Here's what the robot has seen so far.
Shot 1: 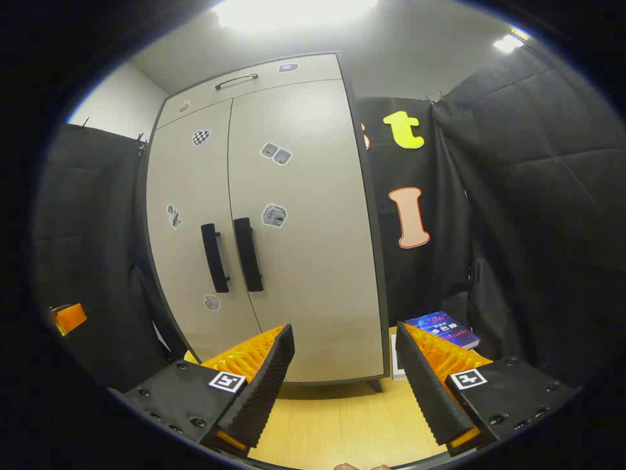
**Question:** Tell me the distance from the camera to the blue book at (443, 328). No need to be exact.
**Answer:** about 53 cm

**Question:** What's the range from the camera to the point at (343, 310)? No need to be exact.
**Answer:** about 38 cm

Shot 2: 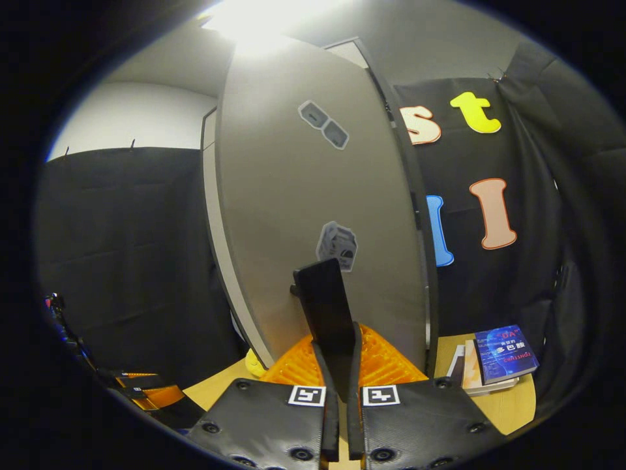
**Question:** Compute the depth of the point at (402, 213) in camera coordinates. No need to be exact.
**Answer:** about 25 cm

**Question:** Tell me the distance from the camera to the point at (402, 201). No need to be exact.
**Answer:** about 25 cm

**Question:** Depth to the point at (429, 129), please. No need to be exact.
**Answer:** about 70 cm

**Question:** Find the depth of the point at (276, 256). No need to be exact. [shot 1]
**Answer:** about 38 cm

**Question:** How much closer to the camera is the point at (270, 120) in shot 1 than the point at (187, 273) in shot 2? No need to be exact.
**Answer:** 89 cm

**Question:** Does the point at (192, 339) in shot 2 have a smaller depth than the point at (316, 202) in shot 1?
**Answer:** no

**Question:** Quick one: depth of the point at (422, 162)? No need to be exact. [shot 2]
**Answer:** about 73 cm

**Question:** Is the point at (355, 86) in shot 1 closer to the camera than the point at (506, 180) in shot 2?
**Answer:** no

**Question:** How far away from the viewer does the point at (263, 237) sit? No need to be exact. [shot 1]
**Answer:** about 38 cm

